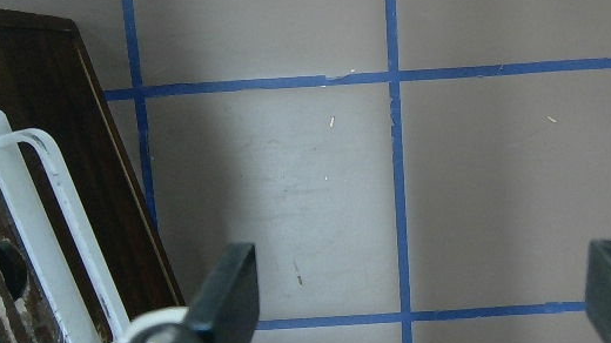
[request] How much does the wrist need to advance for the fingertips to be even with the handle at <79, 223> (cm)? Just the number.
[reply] 18.2
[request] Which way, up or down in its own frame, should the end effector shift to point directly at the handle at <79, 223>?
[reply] down
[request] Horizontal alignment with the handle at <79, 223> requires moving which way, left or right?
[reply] left
